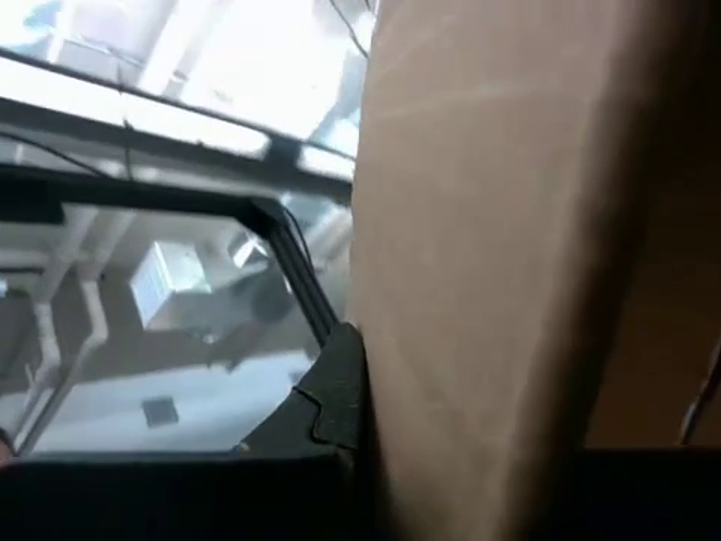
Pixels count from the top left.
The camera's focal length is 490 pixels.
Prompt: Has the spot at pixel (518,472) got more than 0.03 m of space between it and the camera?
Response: Yep

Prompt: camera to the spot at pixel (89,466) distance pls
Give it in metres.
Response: Estimated at 0.034 m.

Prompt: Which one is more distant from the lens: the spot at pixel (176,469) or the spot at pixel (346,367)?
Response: I think the spot at pixel (346,367).

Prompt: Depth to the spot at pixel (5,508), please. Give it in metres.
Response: Around 0.035 m.

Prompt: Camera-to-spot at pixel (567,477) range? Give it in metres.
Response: About 0.036 m.

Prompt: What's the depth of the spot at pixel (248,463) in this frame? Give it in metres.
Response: It's roughly 0.035 m from the lens.

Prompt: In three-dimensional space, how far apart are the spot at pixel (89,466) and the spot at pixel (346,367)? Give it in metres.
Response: The distance is about 0.050 m.

